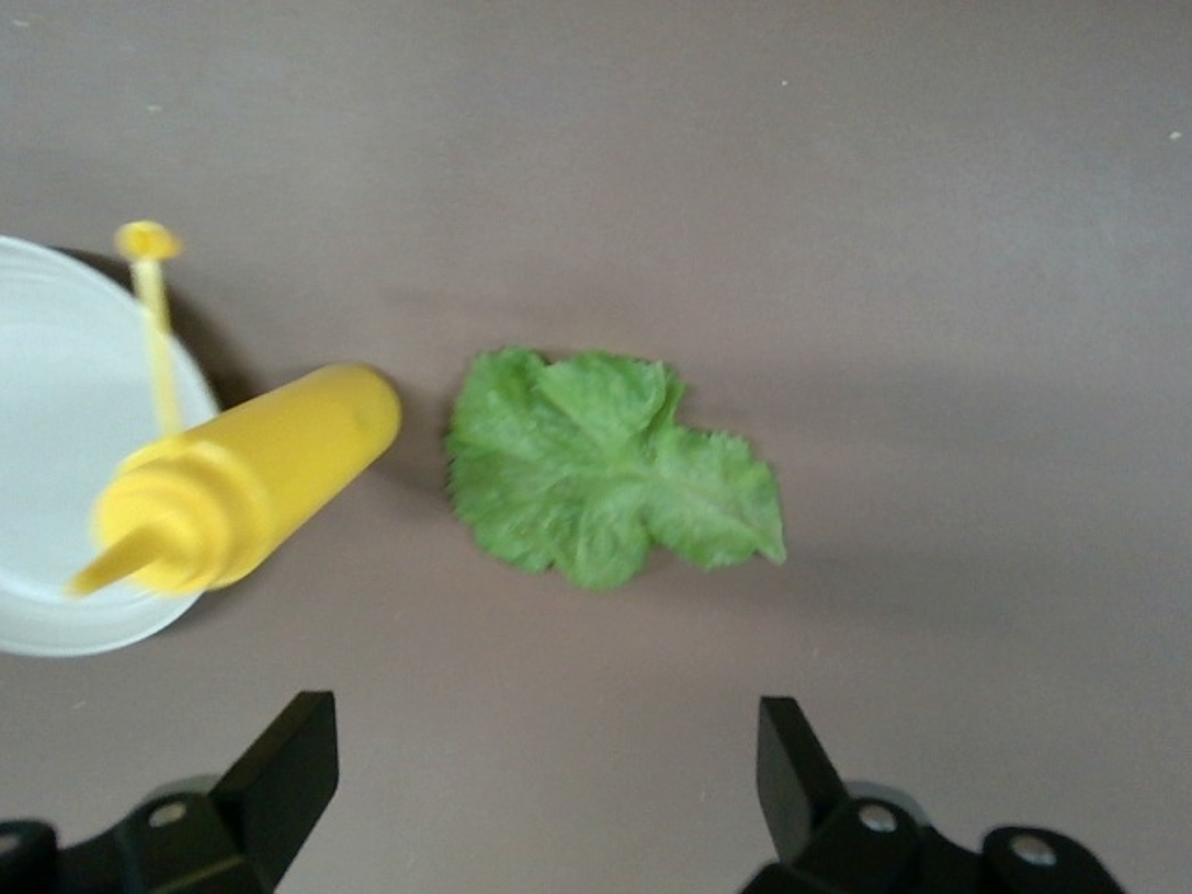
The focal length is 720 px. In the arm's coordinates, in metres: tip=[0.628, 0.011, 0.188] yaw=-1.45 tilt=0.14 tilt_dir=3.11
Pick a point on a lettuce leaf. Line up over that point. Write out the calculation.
Lettuce leaf: pixel (578, 474)
Where the gripper would land: (581, 484)
Error right in the picture ≈ -0.001 m
Error up in the picture ≈ 0.005 m
Picture right, in the arm's axes = (cos(yaw), sin(yaw)) = (cos(-1.45), sin(-1.45)) = (0.121, -0.993)
Picture up, in the arm's axes = (-sin(yaw), cos(yaw)) = (0.993, 0.121)
Move = error right × picture right + error up × picture up = -0.001 × (0.121, -0.993) + 0.005 × (0.993, 0.121) = (0.005, 0.002) m
New position = tip + move = (0.628, 0.011) + (0.005, 0.002) = (0.633, 0.013) m
Length of the move = √(0.005² + 0.002²) = 0.005 m
Lined up to begin with (within 0.02 m)? 0.005 < 0.02, so yes
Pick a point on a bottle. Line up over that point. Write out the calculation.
Bottle: pixel (205, 501)
Where the gripper would land: (581, 484)
Error right in the picture ≈ -0.097 m
Error up in the picture ≈ 0.037 m (measured parallel to the ground, though from here the point appears below the landing spot)
Picture right, in the arm's axes = (cos(yaw), sin(yaw)) = (cos(-1.45), sin(-1.45)) = (0.121, -0.993)
Picture up, in the arm's axes = (-sin(yaw), cos(yaw)) = (0.993, 0.121)
Move = error right × picture right + error up × picture up = -0.097 × (0.121, -0.993) + 0.037 × (0.993, 0.121) = (0.025, 0.101) m
New position = tip + move = (0.628, 0.011) + (0.025, 0.101) = (0.653, 0.112) m
Length of the move = √(0.025² + 0.101²) = 0.104 m
Lined up to begin with (within 0.02 m)? 0.104 ≥ 0.02, so no
